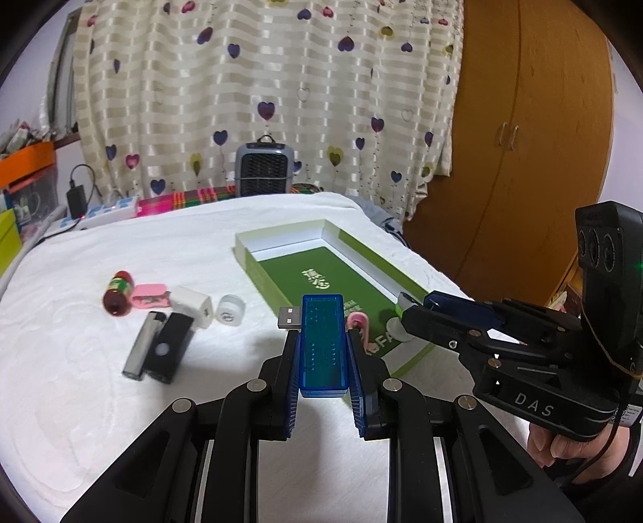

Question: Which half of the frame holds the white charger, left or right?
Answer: left

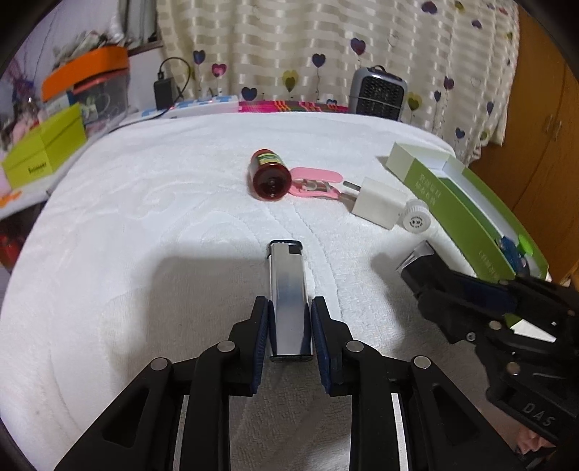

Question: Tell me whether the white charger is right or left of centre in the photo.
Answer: right

